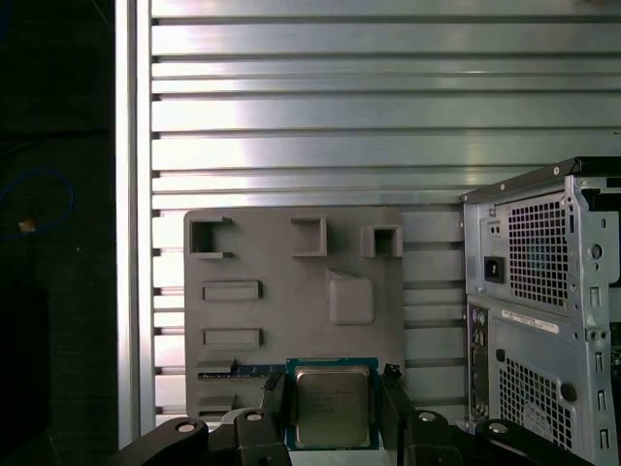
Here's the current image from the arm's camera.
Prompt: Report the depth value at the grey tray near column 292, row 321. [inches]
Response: 15 inches

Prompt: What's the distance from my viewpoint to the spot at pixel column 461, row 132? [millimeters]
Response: 400 millimeters

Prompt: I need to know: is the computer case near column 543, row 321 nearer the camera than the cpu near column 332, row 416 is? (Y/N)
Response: N

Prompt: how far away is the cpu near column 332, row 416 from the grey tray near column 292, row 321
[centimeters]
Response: 23 centimeters

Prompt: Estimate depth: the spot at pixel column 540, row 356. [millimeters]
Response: 266 millimeters

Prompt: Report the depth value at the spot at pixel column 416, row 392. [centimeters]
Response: 39 centimeters

